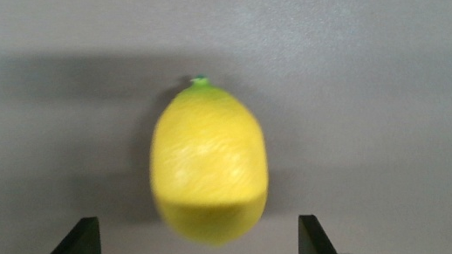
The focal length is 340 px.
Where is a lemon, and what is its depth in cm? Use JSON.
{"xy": [208, 174], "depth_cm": 14.8}
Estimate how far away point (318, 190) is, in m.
0.213
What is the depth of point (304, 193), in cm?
21.2
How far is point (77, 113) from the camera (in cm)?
19.6
